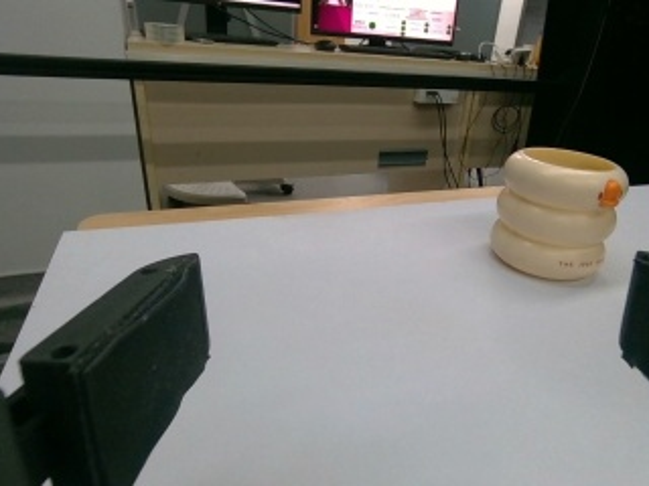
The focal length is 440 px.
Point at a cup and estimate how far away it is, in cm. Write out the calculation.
Pixel: (562, 193)
Edge pixels: (497, 200), (614, 226)
Size in the image = √((614 - 497)² + (226 - 200)²) = 120 px
Real size ≈ 9.8 cm
Distance = focal length × real size / size in the image = 440 × 9.8 / 120 = 35.9 cm
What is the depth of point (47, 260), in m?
1.343
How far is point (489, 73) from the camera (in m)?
1.657
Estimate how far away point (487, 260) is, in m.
0.417
